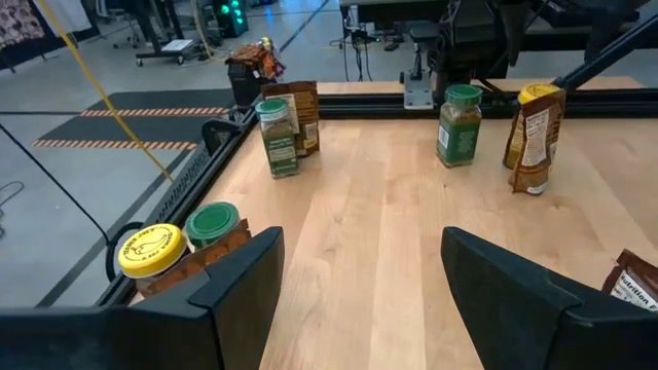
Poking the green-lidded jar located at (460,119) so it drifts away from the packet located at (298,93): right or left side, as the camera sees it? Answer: Left
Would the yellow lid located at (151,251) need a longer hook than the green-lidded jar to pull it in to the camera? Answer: No
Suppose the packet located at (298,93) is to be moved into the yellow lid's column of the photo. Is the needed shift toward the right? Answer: No
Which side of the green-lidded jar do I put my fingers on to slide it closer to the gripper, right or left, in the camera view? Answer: Right
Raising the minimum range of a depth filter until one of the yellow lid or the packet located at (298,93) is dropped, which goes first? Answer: The yellow lid
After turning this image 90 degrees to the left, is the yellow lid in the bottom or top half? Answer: Bottom
